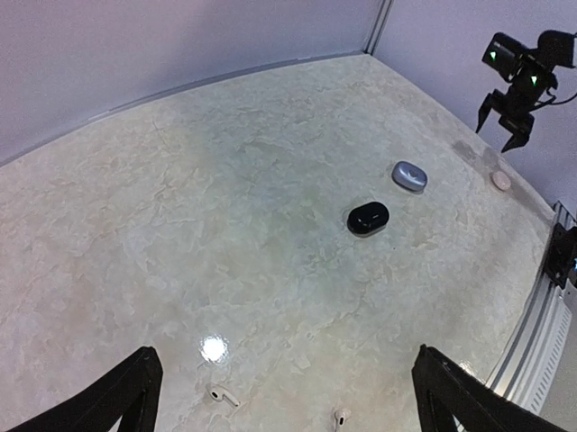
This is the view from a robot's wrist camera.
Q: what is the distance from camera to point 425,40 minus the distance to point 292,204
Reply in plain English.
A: Depth difference is 29.6 cm.
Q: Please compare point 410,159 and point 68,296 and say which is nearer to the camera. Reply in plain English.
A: Point 68,296, by the look of it.
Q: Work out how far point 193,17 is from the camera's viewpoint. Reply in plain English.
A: It's 47.3 cm away.
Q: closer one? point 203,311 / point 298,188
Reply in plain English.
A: Closer: point 203,311
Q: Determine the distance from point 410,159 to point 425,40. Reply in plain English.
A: approx 46.4 cm
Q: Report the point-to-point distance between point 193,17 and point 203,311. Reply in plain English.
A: Around 50.2 cm, point to point.
